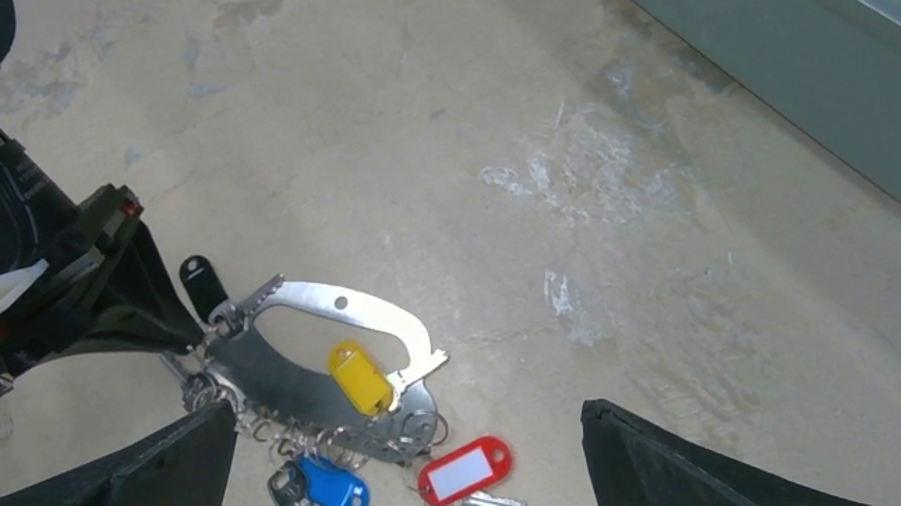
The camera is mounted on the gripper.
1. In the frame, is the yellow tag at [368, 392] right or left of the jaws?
left
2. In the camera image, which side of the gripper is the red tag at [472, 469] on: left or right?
right
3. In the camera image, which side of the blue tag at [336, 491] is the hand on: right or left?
right
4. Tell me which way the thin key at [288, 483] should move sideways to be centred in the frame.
right
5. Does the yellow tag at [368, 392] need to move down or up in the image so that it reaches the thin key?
down
